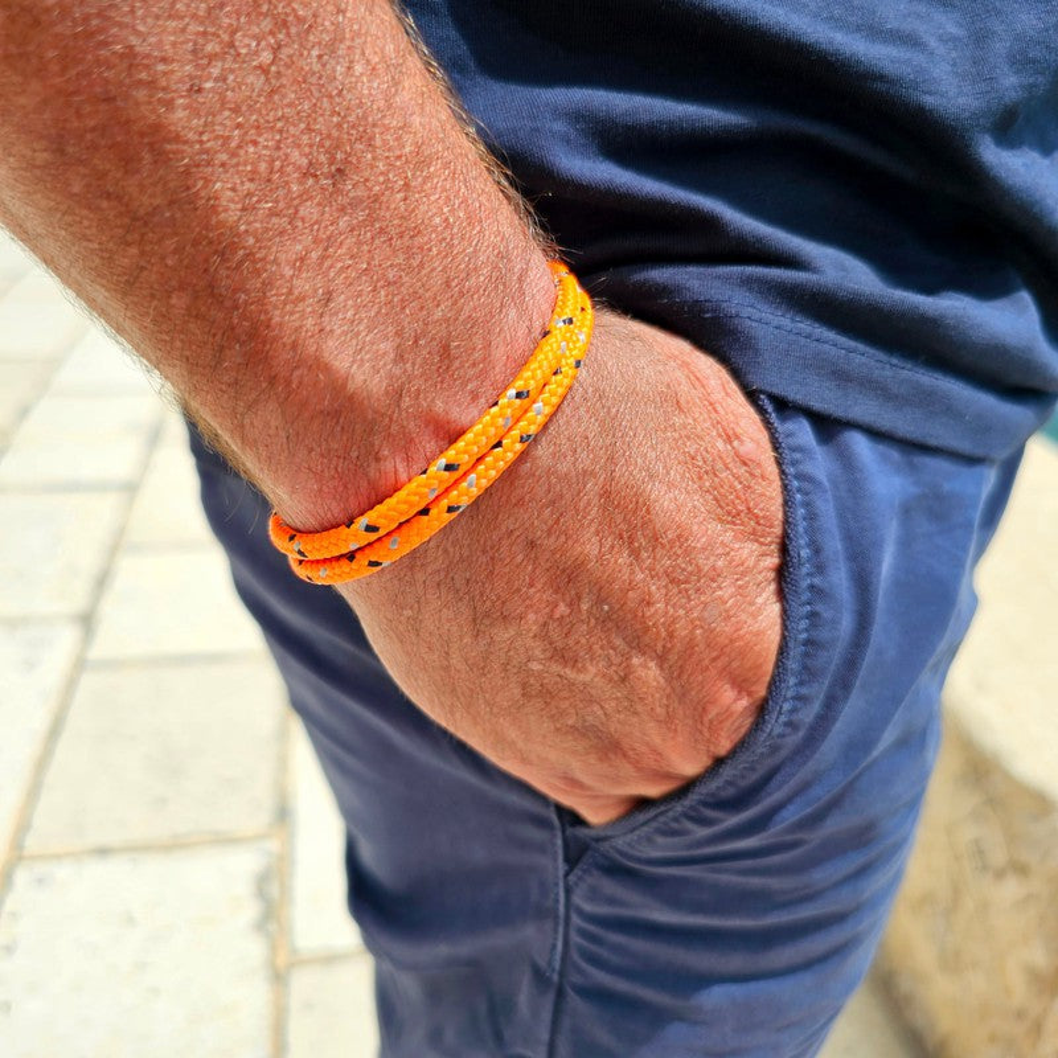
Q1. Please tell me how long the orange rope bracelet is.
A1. About 0.070m

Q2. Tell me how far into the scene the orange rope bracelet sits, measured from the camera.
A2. About 0.272m

